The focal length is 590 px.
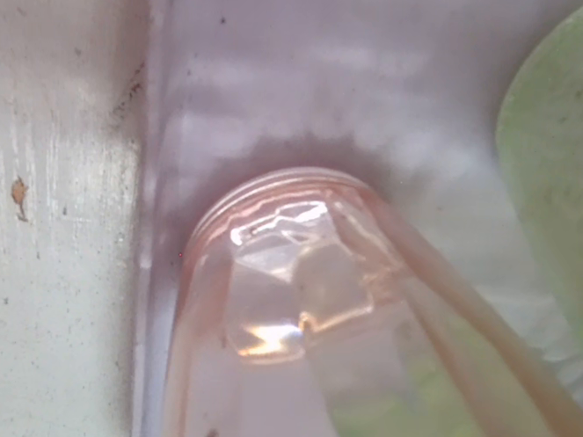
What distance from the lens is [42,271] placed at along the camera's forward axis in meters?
0.14

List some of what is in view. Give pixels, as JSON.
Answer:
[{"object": "small pink translucent tumbler", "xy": [360, 408]}]

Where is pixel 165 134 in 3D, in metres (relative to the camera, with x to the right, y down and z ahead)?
(-0.027, -0.016, 0.121)

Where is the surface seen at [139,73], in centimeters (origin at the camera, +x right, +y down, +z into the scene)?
(-3.1, -2.7, 11.6)

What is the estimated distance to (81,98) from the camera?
0.12 m

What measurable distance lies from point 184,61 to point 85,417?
107 mm

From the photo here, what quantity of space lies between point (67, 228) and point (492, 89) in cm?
9.6

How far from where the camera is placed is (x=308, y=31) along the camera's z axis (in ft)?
0.39

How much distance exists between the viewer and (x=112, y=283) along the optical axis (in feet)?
0.47

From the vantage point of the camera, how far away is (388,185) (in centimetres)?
14.3

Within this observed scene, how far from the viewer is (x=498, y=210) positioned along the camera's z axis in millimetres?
155

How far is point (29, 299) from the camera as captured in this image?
0.14m

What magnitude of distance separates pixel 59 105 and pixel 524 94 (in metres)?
0.09

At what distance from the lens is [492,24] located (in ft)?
0.42

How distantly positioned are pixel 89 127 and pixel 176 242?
33 mm
